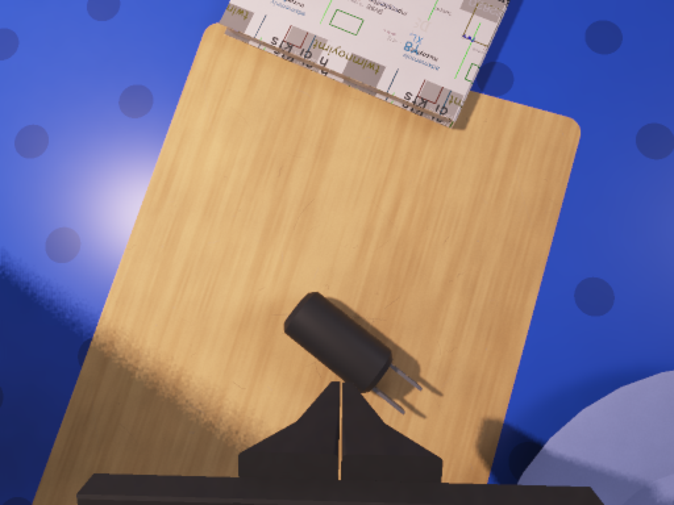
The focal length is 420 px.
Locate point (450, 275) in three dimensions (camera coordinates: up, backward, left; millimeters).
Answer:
(-11, -205, -56)

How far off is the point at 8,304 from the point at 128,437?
92mm

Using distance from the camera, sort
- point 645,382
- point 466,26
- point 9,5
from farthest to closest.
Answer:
point 9,5
point 466,26
point 645,382

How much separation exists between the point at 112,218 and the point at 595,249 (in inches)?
9.52

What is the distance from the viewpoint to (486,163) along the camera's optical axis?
8.29 inches

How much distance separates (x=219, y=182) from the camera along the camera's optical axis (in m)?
0.22

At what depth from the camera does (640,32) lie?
8.46 inches

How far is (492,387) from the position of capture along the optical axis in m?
0.20

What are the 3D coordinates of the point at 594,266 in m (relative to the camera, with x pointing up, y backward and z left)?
(-0.007, -0.203, -0.124)

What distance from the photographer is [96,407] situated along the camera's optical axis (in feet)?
0.68

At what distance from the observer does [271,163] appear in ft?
0.71

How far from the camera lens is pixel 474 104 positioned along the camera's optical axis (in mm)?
214

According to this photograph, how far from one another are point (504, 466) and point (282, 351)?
11.7 centimetres

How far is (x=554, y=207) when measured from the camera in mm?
207

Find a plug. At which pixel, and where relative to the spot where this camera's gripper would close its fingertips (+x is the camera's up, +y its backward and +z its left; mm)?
[341, 345], offset (5, -56, -1)

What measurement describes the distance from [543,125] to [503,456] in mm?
162

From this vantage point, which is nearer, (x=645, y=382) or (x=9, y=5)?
(x=645, y=382)

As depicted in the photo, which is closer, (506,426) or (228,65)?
(506,426)
